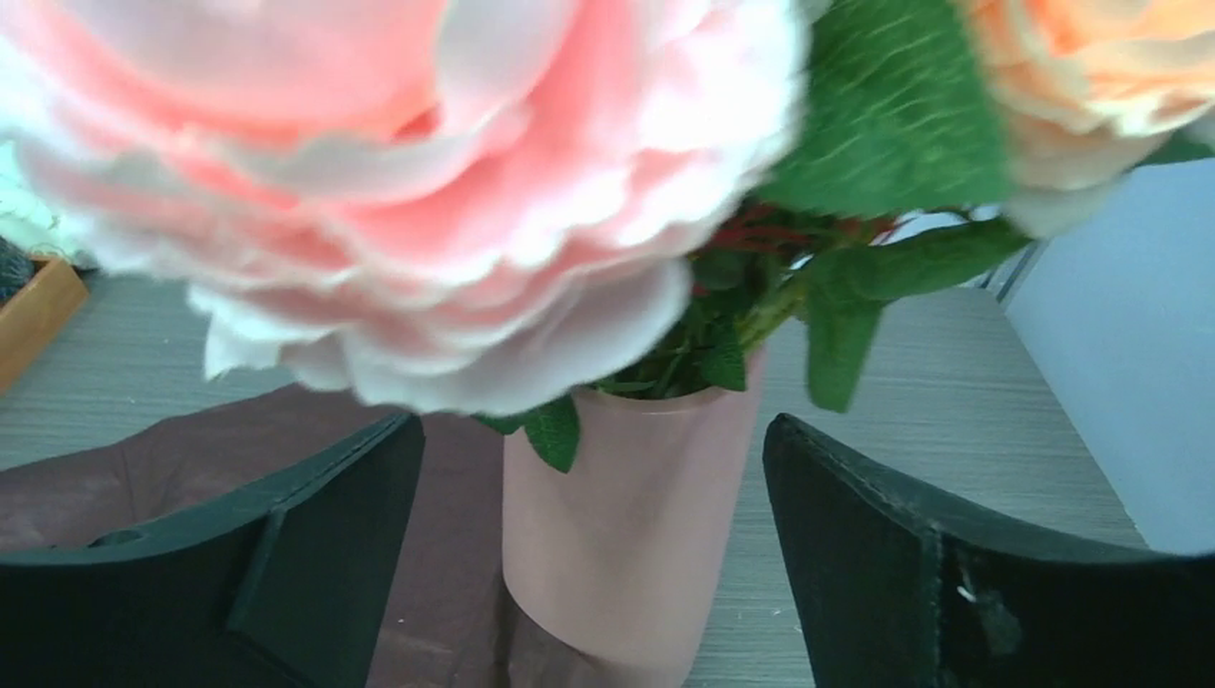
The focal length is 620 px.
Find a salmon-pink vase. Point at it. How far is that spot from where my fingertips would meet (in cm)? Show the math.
Where the fingertips would meet: at (587, 427), depth: about 14.9 cm
Salmon-pink vase: at (613, 526), depth: about 21.4 cm
Ahead = object depth - fingertip depth = 21.4 - 14.9 = 6.5 cm
Right of the fingertips: about 0.8 cm
Down from the fingertips: about 4.2 cm
Distance = sqrt(ahead^2 + right^2 + down^2) = sqrt(6.5^2 + 0.8^2 + 4.2^2) = 7.8 cm
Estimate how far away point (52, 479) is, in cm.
44.3
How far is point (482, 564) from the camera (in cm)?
42.7
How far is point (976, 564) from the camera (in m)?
0.066
